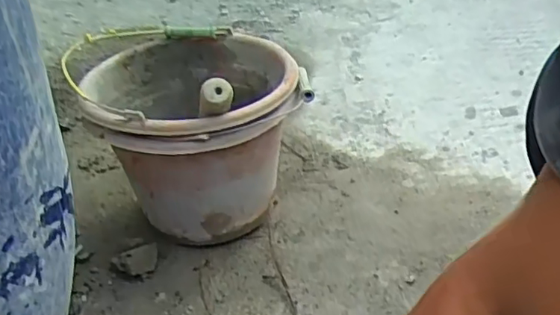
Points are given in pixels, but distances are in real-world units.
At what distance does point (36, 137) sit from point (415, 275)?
504 mm

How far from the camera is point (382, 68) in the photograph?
1252mm

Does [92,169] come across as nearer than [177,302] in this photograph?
No

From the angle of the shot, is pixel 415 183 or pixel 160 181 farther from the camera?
pixel 415 183

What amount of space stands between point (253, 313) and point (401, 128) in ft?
1.582

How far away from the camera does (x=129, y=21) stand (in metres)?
1.765

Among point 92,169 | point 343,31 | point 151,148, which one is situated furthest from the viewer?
point 343,31

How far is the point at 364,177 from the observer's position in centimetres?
94.9

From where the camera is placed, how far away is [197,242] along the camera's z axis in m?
0.832

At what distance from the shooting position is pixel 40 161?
481 mm

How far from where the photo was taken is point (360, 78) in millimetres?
1226

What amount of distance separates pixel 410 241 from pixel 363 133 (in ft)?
0.935

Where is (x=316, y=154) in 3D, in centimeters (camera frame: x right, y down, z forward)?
(6.3, -0.6, 101.3)

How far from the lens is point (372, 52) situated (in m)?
1.341

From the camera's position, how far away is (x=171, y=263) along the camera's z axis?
2.707ft

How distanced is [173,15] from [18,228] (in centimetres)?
148.3

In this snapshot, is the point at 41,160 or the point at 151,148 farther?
the point at 151,148

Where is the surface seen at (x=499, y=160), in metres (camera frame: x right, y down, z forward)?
(0.353, 0.005, 0.942)

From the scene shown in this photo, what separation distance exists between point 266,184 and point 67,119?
579 mm

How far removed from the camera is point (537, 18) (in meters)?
1.365

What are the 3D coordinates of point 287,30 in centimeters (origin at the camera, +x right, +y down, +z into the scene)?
(1.9, -34.1, 157.9)

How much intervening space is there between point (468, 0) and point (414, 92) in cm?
47.8

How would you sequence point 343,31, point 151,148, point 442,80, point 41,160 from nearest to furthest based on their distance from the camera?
point 41,160 < point 151,148 < point 442,80 < point 343,31
